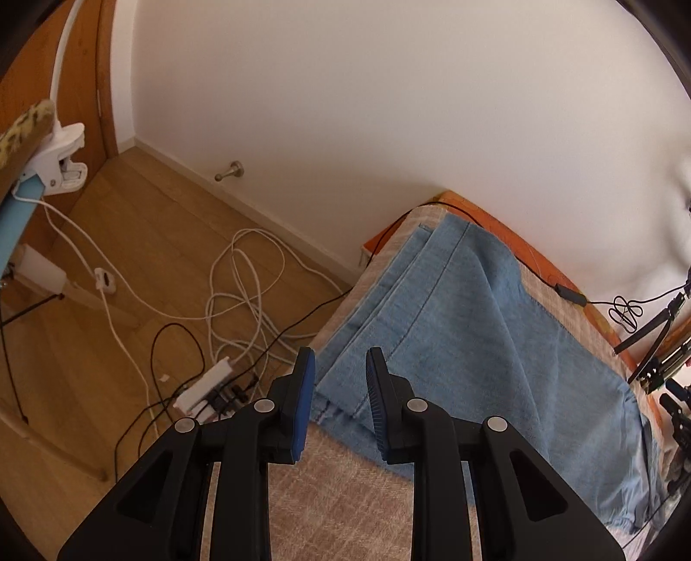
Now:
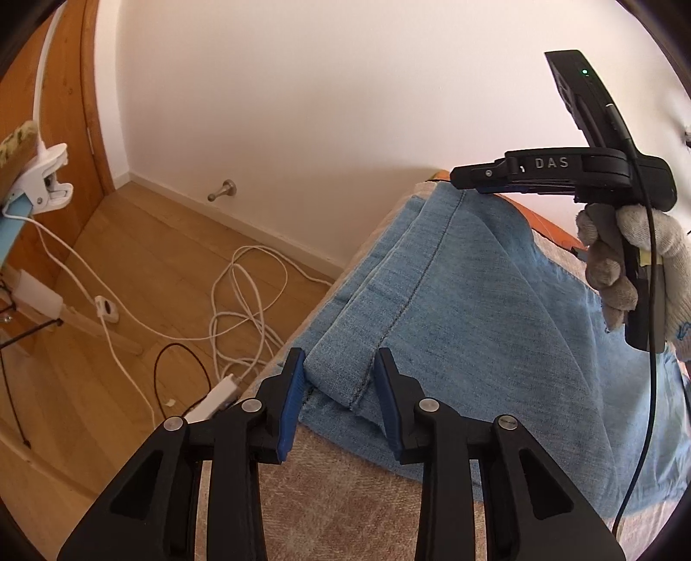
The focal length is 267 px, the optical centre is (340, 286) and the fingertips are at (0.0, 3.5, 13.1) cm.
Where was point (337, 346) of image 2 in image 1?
[348, 368]
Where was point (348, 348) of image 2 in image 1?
[356, 371]
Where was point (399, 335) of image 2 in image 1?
[397, 361]
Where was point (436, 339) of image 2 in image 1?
[424, 367]
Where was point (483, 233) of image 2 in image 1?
[478, 275]
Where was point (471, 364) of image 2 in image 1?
[448, 389]
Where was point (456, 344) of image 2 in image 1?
[439, 372]
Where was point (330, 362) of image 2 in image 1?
[341, 381]
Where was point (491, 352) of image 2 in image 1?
[466, 380]
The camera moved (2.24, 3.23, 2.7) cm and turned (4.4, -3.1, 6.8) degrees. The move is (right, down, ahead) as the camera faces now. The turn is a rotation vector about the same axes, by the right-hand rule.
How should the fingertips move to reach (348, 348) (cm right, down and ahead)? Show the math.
Match in image 1: (356, 371)
Lens distortion: small
Corrected for the turn = (356, 371) rotated by (-4.4, 3.1, -6.8) degrees = (383, 391)
Disparity in y = 391 − 348 = 43 px
Pixels from centre = 391 − 286 = 105 px
Depth = (focal length × move down − pixels from centre × move ahead) ÷ disparity = (267 × 3.23 − 105 × 2.7) ÷ 43 = (862.41 − 283.5) ÷ 43 = 578.91 ÷ 43 = 13.5 cm
Right of the camera = (x − centre x) × depth ÷ focal length = (348 − 340) × 13.5 ÷ 267 = 0.4 cm
Down from the camera = (y − centre y) × depth ÷ focal length = (348 − 286) × 13.5 ÷ 267 = 3.1 cm
Offset = (right, down, depth) − fingertips = (0.4, 3.1, 13.5) − (0.0, 3.5, 13.1) = (0.4, -0.4, 0.4) cm
Between the fingers? yes
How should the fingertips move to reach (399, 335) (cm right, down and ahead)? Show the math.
Match in image 1: (397, 361)
Lens distortion: too large to triangulate
Estimated depth ≈ 13.6 cm
Right of the camera = (x − centre x) × depth ÷ focal length = (399 − 340) × 13.6 ÷ 267 = 3.0 cm
Down from the camera = (y − centre y) × depth ÷ focal length = (335 − 286) × 13.6 ÷ 267 = 2.5 cm
Offset = (right, down, depth) − fingertips = (3.0, 2.5, 13.6) − (0.0, 3.5, 13.1) = (3.0, -1.0, 0.5) cm
Between the fingers? maybe
